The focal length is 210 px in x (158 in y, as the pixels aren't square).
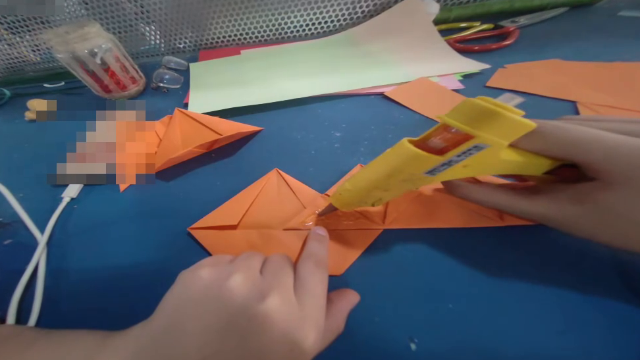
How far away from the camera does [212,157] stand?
0.657 ft

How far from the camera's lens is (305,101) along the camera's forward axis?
0.264 m

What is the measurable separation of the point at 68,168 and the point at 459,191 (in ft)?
1.227

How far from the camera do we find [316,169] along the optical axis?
0.209 metres

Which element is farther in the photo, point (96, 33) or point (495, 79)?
point (495, 79)

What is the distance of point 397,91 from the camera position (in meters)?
0.286

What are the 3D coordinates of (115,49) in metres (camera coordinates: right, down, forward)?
(-0.257, -0.228, 0.181)

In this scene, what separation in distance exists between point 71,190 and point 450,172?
12.32 inches

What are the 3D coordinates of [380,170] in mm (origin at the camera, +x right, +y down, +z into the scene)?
(31, -8, 133)

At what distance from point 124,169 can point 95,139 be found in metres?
0.082

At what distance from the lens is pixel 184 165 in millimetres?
189

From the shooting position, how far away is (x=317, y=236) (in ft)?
0.528

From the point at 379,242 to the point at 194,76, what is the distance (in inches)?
15.13

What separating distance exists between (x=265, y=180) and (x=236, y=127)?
0.305 ft

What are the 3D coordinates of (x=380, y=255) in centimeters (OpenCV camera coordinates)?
(3.6, 6.6, 17.3)

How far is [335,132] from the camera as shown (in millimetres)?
241

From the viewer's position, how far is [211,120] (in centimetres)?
20.2

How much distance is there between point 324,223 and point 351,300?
0.059 metres

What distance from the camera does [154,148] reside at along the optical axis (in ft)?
0.586
